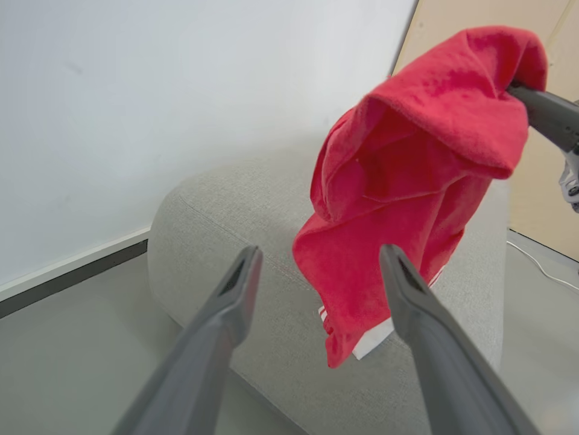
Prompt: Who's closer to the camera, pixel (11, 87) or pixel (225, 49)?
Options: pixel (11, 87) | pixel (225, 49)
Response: pixel (11, 87)

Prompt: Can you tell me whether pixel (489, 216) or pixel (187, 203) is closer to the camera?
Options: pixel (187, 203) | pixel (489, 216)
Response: pixel (187, 203)

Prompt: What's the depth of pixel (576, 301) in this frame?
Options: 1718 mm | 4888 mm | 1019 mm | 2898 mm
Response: 1019 mm

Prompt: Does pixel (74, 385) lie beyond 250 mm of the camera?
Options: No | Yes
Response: Yes

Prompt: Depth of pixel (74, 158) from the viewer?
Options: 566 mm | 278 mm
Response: 566 mm

